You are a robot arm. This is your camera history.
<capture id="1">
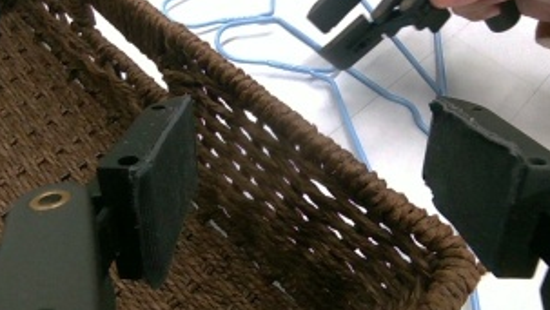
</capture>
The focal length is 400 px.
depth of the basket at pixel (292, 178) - 16 cm
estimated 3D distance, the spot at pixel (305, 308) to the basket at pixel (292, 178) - 9 cm
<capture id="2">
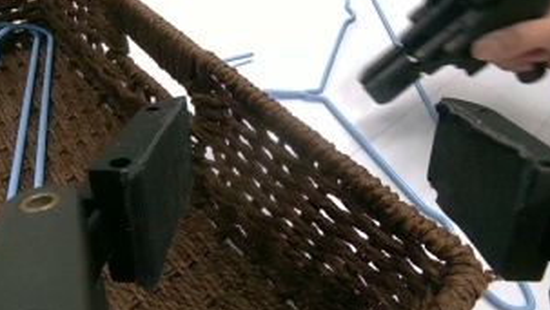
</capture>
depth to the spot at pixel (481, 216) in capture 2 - 9 cm
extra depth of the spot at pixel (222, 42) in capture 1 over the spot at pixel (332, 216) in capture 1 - 19 cm
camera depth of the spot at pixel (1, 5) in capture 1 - 32 cm
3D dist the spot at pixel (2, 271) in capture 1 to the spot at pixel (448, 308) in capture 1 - 10 cm
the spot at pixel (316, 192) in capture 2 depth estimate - 16 cm
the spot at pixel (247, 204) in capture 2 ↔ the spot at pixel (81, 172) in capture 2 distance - 13 cm
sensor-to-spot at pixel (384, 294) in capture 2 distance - 16 cm
